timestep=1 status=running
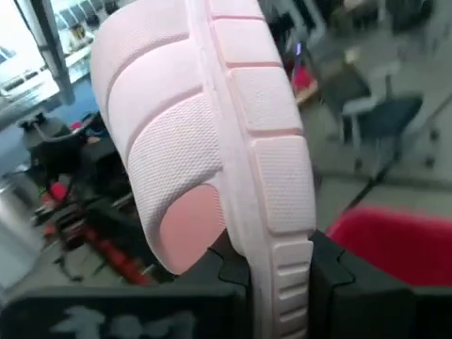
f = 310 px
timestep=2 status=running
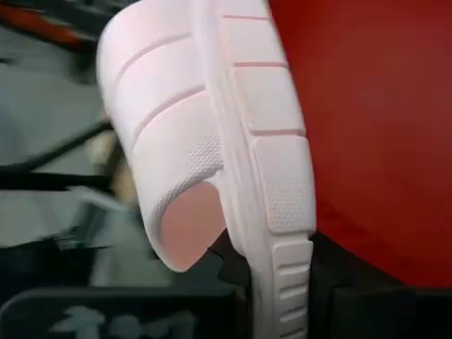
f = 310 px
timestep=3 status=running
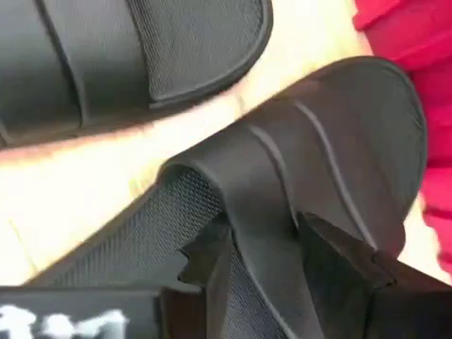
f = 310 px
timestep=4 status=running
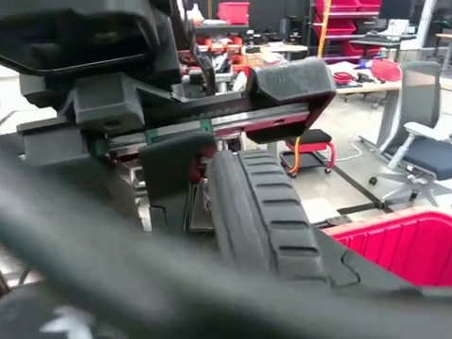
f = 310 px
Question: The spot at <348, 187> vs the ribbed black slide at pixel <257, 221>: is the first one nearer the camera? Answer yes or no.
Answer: No

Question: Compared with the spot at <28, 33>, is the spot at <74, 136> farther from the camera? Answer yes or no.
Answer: Yes

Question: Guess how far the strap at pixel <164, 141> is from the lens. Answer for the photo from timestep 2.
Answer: Roughly 3.6in from the viewpoint.

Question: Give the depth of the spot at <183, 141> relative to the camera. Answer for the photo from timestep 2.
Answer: 3.5in from the camera.

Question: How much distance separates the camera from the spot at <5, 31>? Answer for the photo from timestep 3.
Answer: Looks like 3.7in.

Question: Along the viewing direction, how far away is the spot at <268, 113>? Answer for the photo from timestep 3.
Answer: That's 4.9in.

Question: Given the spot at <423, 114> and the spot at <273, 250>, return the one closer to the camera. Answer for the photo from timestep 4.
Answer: Pretty sure it's the spot at <273, 250>.

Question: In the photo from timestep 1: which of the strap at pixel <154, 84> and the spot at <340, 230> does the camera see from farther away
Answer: The spot at <340, 230> sits farther back.

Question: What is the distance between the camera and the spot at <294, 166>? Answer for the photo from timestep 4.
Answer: The depth is 95.4in.

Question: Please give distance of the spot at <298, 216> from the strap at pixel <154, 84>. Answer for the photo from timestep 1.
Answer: 2.2in or so.

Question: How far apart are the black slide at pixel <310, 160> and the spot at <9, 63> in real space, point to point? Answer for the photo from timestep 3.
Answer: I'd say 4.3in.

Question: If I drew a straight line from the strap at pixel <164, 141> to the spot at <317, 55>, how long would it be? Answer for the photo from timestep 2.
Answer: They're about 17.4in apart.

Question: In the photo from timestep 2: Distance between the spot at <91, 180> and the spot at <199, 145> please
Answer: approx 30.2in

